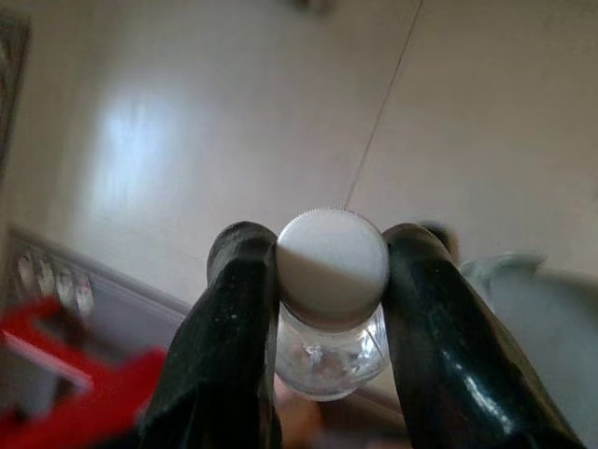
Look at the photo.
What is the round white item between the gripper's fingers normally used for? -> closing a container
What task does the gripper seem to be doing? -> gripping a capped clear container
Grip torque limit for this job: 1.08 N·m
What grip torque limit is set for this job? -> 1.08 N·m
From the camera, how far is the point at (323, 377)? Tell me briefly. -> Somewhere near 0.119m.
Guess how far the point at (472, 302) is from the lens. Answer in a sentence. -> It's about 0.063m away.
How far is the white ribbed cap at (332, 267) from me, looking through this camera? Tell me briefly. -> About 0.084m from the camera.
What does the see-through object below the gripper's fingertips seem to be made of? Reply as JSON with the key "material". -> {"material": "clear plastic or glass"}
